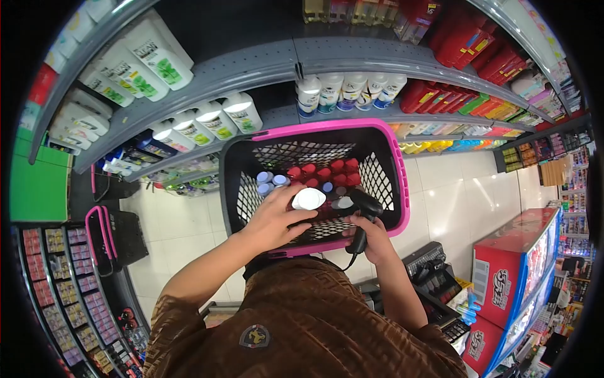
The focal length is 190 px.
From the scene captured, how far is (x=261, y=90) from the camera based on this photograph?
1.984 feet

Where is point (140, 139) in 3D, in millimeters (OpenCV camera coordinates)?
(-544, -199, 441)

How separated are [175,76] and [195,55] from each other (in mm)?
128

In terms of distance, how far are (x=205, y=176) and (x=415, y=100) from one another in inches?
44.15

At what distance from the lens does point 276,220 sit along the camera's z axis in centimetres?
36.6

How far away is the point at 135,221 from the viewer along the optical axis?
132.4 cm

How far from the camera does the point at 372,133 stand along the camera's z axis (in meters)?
0.633

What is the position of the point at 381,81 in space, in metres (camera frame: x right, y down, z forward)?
(0.241, -0.373, 0.493)

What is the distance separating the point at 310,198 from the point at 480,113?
106.2 cm

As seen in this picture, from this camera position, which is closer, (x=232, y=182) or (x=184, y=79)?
(x=184, y=79)

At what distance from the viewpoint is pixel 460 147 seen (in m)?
1.218

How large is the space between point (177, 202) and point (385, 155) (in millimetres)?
1721

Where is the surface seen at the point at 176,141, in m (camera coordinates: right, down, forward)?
(-0.445, -0.202, 0.539)

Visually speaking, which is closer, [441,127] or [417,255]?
[441,127]

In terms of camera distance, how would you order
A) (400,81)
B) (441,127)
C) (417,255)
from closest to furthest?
(400,81), (441,127), (417,255)

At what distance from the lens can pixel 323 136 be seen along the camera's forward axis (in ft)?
2.127

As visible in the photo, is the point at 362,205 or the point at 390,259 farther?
the point at 362,205

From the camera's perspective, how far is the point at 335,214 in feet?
3.156

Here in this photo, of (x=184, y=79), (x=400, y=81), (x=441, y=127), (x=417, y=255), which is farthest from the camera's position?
(x=417, y=255)

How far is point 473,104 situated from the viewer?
56.0 cm

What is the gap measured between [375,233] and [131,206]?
7.095 feet

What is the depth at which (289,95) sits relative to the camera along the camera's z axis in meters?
0.629

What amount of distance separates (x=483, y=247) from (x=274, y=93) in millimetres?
2312
